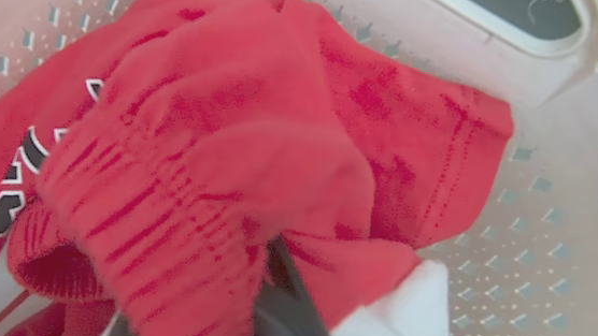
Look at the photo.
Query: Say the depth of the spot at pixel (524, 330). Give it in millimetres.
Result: 191
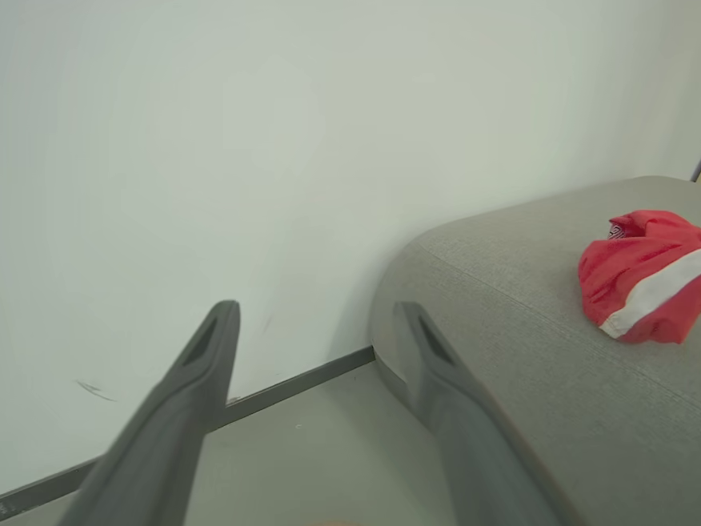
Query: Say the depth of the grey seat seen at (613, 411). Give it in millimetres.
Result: 414
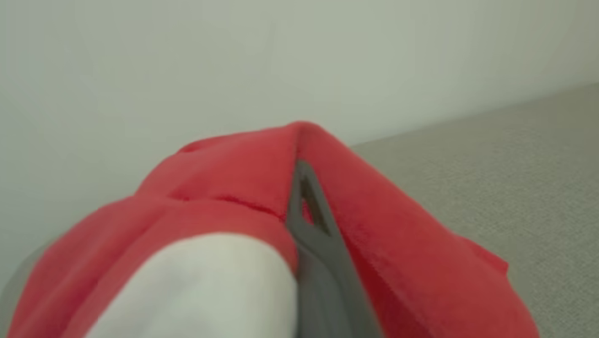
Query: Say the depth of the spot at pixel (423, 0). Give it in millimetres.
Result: 484
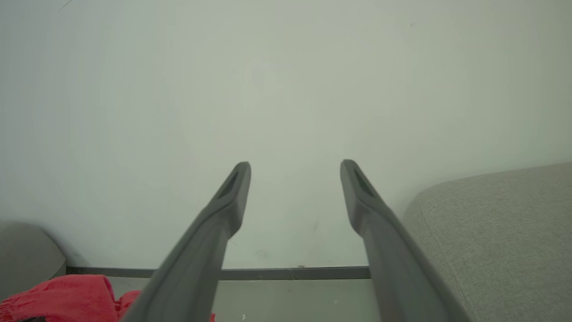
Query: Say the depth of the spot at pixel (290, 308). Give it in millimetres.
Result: 602
